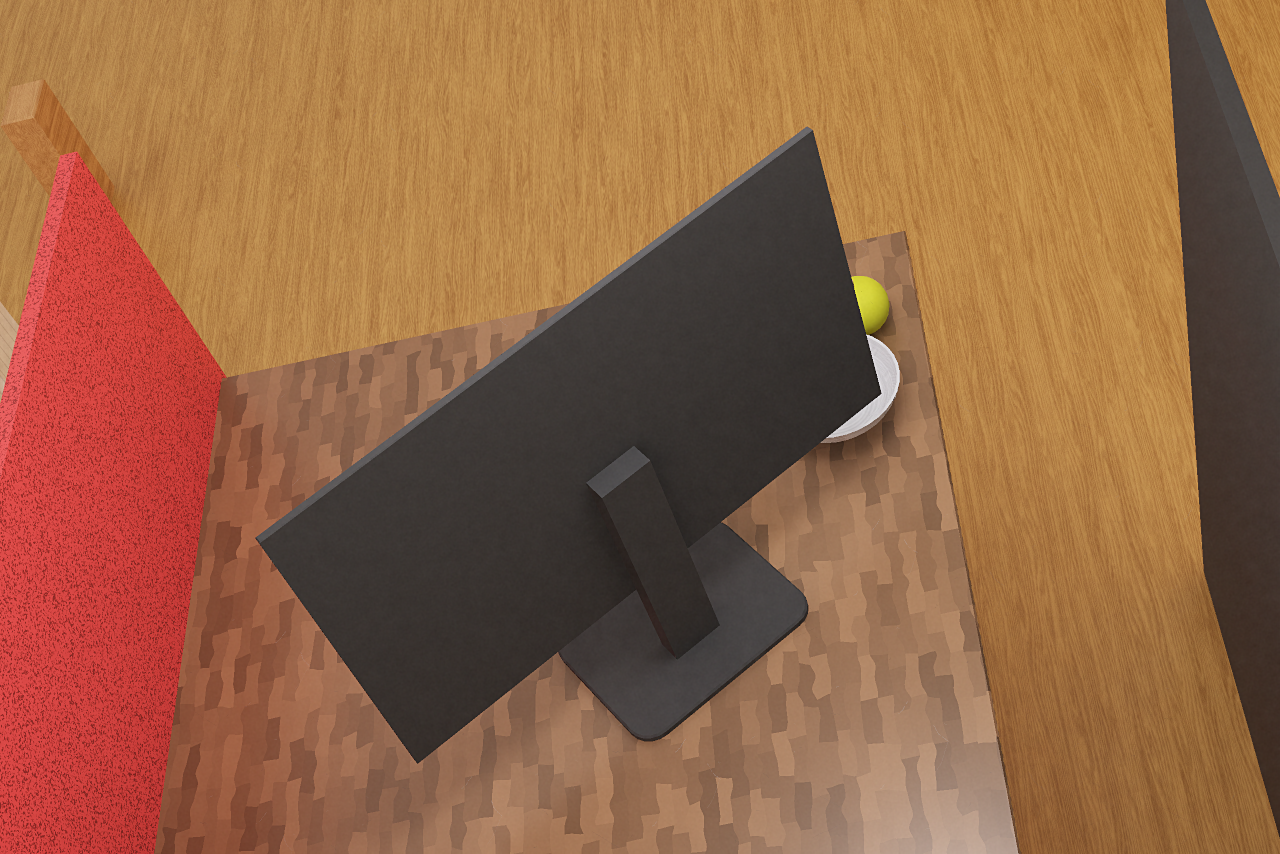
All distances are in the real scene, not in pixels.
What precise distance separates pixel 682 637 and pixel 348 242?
6.571 feet

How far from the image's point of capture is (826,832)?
1.707m

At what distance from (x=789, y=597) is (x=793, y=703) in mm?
116

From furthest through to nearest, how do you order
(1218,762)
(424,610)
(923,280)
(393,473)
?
(923,280) > (1218,762) > (424,610) > (393,473)

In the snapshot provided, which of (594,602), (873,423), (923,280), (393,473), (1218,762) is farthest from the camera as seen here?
(923,280)

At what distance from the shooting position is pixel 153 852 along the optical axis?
1.885 metres

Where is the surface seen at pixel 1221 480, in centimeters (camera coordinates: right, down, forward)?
(70.4, 6.5, 228.0)

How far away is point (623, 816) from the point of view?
1772 mm

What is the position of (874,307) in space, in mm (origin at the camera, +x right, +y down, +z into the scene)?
(252, -128, 2026)

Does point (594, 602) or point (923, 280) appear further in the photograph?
point (923, 280)

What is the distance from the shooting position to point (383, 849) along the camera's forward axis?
5.967 ft

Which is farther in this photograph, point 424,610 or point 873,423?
point 873,423

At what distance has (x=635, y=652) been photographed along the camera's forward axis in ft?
6.145

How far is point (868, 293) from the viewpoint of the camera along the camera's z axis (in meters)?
2.027

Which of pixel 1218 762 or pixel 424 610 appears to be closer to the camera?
pixel 424 610

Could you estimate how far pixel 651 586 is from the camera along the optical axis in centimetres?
176.5

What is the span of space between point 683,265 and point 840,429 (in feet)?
1.478

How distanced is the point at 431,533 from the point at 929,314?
1722 millimetres

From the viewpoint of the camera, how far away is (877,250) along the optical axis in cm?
214.4

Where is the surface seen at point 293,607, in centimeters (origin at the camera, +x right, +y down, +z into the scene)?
(-37.5, 19.5, 204.0)

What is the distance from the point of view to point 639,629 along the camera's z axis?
1.889 metres

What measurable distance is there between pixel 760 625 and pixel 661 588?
132 mm

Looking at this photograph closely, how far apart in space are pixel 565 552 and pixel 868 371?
360mm
